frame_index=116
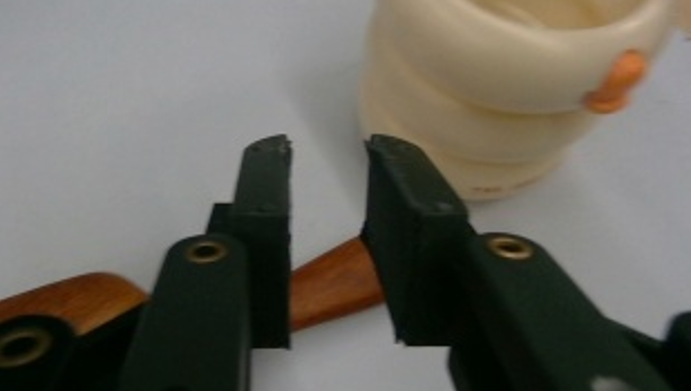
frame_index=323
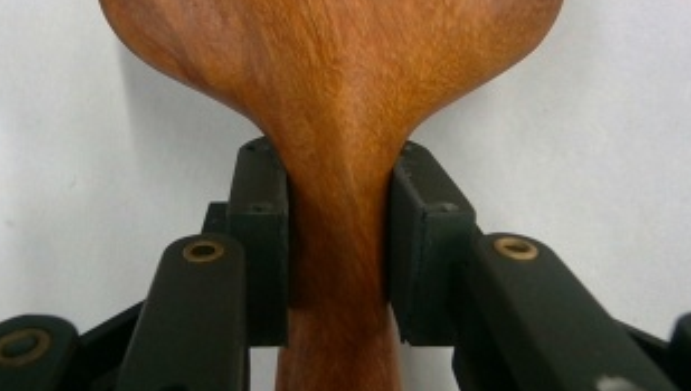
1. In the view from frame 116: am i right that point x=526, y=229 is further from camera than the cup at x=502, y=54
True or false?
true
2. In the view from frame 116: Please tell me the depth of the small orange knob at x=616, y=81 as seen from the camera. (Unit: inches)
6.3 inches
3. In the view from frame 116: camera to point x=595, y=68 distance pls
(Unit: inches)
6.2 inches
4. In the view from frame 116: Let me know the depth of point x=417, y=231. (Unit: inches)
3.1 inches
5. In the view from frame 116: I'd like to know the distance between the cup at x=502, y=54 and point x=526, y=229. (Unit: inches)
4.2 inches
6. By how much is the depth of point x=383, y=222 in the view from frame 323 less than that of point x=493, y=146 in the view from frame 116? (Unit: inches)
4.1 inches
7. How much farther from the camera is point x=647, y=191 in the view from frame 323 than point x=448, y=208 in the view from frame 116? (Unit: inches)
1.5 inches
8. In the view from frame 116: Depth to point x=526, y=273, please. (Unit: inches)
2.8 inches
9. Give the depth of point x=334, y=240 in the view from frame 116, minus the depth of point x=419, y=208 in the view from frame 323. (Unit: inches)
5.7 inches
